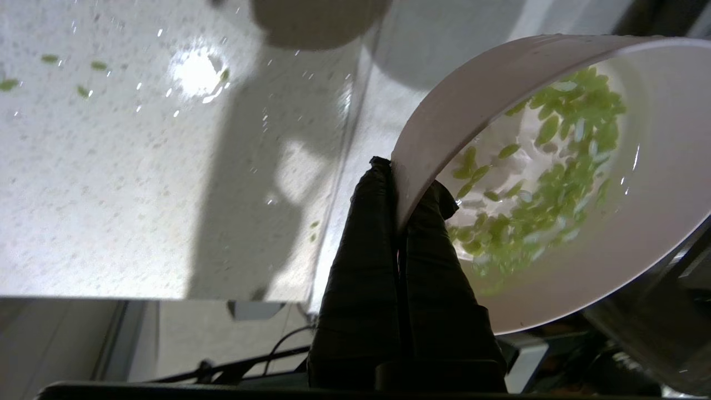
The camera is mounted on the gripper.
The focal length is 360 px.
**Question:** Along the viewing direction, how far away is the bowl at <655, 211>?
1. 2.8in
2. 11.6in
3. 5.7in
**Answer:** 3

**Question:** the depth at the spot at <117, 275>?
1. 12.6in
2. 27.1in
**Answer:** 1

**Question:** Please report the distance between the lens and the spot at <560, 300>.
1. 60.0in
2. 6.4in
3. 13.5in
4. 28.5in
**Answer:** 2

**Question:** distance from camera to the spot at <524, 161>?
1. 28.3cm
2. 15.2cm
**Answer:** 2

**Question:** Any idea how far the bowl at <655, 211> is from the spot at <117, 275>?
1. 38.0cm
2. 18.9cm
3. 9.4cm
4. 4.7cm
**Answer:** 1

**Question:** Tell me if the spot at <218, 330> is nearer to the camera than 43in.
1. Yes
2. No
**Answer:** 2

